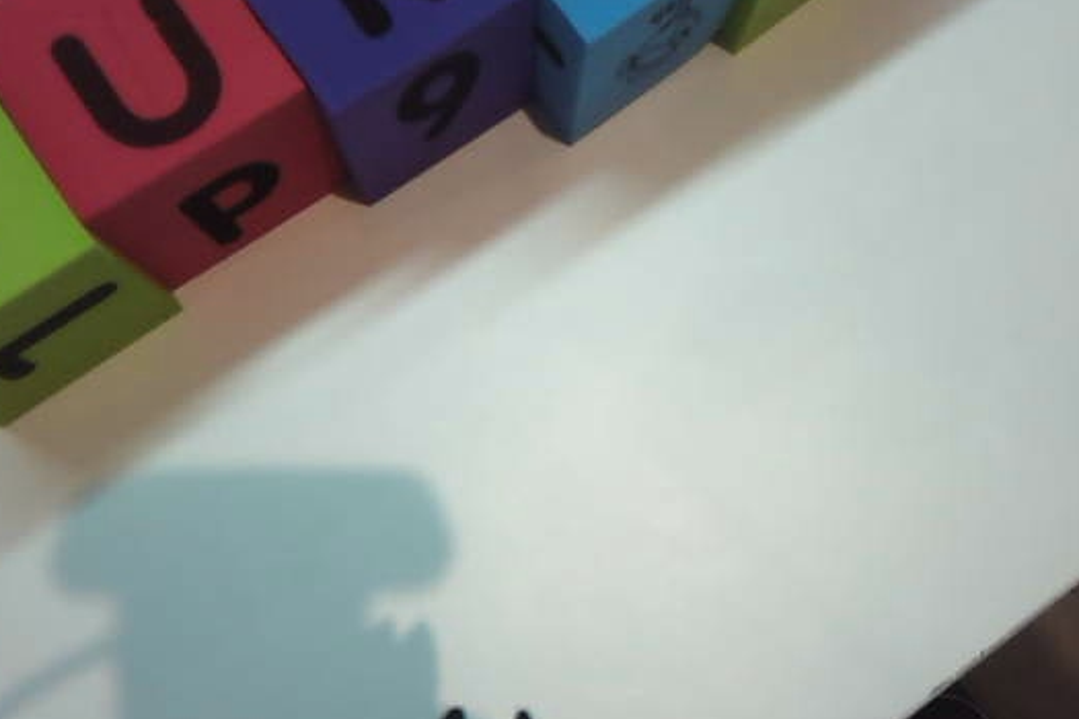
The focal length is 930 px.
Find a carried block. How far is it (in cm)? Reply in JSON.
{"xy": [179, 134], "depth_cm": 18.4}
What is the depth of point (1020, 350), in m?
0.242
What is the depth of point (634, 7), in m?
0.196
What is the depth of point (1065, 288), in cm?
24.6
